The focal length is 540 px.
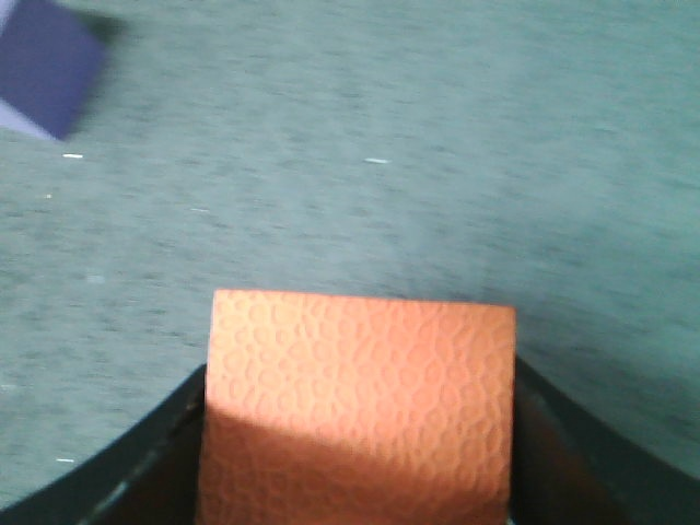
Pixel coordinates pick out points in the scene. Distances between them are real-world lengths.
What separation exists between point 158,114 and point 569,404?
25.1 cm

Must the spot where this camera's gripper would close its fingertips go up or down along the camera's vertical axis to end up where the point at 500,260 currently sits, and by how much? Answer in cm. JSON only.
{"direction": "up", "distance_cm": 2.7}

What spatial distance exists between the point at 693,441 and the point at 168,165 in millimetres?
252

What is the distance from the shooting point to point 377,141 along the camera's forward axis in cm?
25.5

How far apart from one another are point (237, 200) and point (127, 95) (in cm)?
8.9

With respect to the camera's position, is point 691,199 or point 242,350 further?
point 691,199

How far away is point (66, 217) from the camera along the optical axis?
27.1 cm

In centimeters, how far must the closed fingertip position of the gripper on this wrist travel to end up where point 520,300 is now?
12.6

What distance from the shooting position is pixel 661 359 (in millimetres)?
206

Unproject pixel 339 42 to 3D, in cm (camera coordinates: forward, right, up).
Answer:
(27.6, -0.3, 10.6)

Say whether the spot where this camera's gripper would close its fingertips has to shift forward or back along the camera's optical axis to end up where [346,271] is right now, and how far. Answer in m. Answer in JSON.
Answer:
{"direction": "forward", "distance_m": 0.122}

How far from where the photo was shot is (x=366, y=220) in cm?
24.4

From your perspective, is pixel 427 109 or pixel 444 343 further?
pixel 427 109

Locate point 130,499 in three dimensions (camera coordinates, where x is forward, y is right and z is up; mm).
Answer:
(69, -27, -31)

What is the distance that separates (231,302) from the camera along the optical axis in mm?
95

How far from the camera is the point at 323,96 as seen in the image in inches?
10.55

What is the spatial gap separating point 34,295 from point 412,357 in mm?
232

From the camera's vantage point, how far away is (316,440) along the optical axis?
0.090 m

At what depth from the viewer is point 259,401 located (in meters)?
0.092

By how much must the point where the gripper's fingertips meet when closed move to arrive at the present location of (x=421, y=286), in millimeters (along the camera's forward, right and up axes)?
(114, 29, 16)

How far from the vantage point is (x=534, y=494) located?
0.090 metres

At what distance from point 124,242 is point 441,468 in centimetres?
21.5

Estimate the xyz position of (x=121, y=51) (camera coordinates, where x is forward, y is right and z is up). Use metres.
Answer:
(0.294, -0.121, 0.107)

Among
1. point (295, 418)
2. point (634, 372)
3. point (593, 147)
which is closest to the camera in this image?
point (295, 418)

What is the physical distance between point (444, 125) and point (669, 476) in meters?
0.202

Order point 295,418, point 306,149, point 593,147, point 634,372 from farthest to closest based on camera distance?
point 306,149 > point 593,147 > point 634,372 > point 295,418
